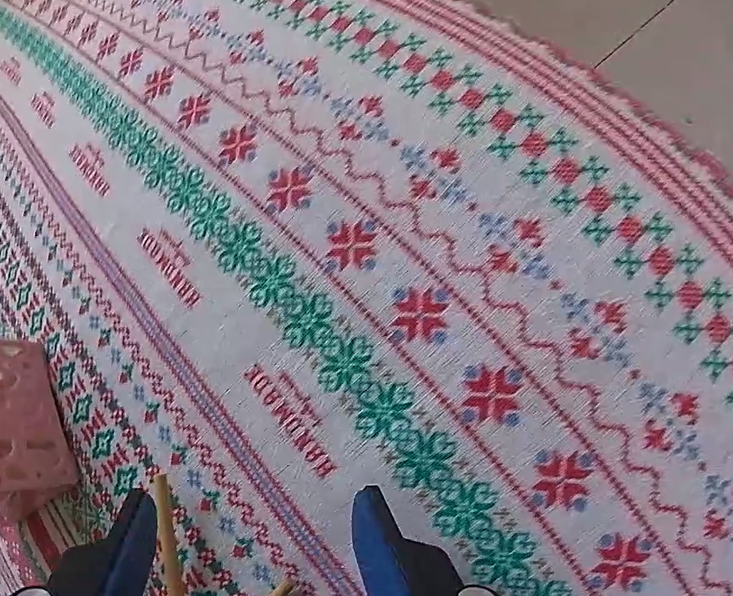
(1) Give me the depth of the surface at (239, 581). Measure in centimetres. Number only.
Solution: 14.3
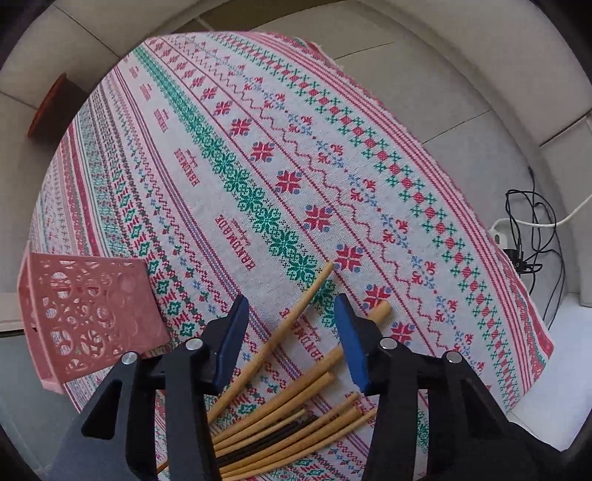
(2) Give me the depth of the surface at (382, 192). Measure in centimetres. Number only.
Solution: 12.8
